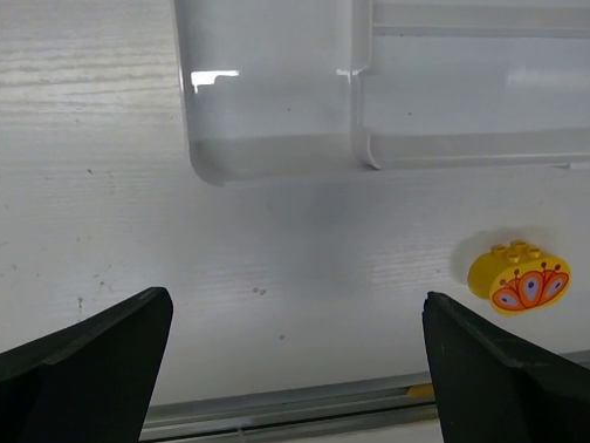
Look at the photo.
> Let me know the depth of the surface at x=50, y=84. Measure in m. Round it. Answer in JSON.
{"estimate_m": 0.27}
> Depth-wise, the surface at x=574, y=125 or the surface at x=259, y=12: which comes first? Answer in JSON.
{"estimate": "surface at x=259, y=12"}
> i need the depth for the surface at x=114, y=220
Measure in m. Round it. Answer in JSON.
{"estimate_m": 0.29}
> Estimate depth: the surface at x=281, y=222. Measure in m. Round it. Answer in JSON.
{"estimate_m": 0.31}
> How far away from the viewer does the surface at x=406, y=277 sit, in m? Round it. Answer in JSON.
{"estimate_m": 0.33}
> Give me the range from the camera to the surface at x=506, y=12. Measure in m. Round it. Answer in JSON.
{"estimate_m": 0.29}
